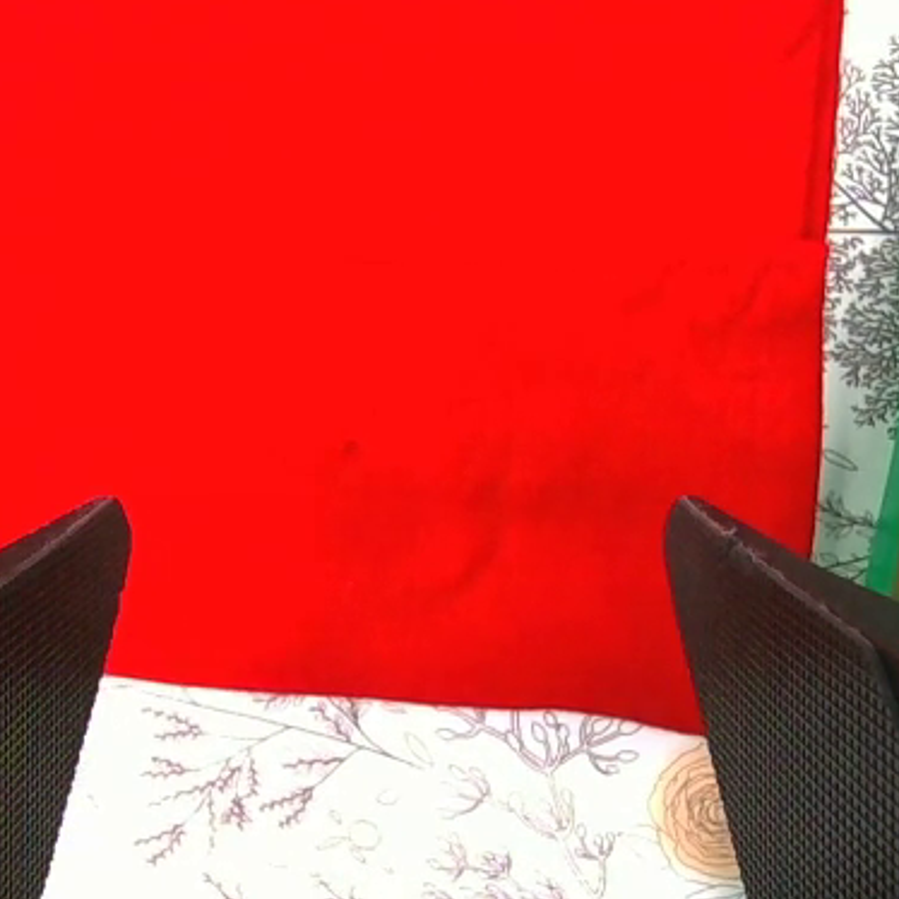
Prompt: how far in front of the tool tip is the cloth at 323,186, along the approach
Tell me briefly.
Response: 10.8cm forward.

Prompt: side-to-side offset of the cloth at 323,186 from fingertips
Tell me briefly.
Response: About 1.9cm left.

